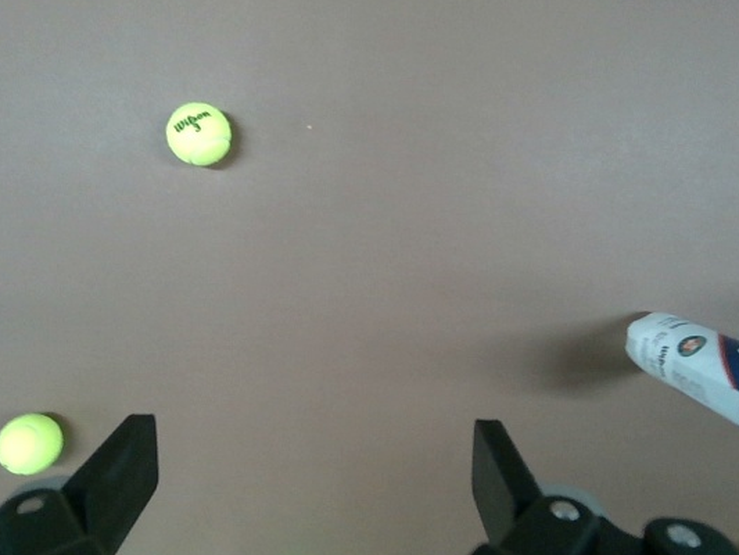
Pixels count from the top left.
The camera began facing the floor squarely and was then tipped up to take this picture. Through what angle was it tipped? approx. 9°
